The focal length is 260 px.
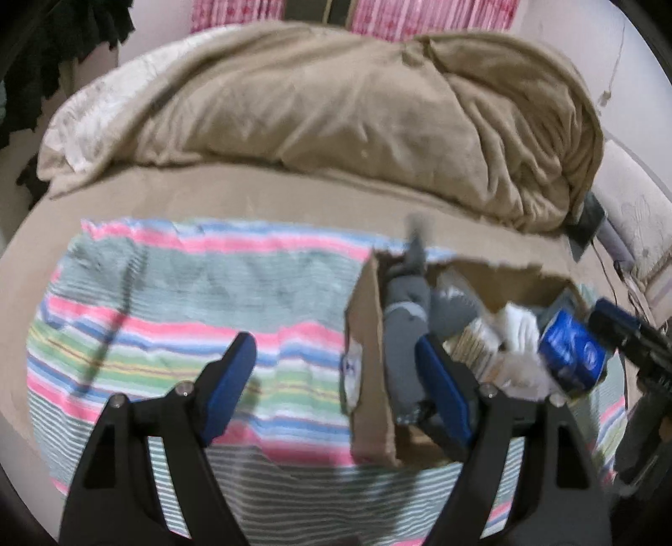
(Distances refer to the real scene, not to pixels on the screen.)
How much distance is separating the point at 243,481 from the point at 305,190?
1.058 feet

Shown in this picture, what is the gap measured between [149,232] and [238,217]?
0.364 feet

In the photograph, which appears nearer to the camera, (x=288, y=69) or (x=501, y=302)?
(x=501, y=302)

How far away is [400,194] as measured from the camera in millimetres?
368

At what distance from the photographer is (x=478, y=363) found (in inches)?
5.83

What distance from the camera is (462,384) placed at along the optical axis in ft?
0.248

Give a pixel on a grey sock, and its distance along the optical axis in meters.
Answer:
[405,336], 0.122 meters

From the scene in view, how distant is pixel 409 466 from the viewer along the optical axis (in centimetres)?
9.2

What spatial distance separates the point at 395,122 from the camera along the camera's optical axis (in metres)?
0.306

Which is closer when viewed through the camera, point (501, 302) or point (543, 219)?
point (501, 302)

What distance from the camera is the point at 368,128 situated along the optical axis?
0.307m

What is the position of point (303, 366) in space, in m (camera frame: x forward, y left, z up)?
(0.157, 0.019, -0.061)

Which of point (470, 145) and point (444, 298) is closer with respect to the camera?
point (444, 298)

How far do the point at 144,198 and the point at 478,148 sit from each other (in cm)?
50.0

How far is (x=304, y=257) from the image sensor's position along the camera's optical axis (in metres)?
0.210

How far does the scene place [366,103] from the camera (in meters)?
0.295

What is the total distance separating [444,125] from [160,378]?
44.6 cm

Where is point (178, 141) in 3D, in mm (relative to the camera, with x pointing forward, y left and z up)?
(293, 228, 191)
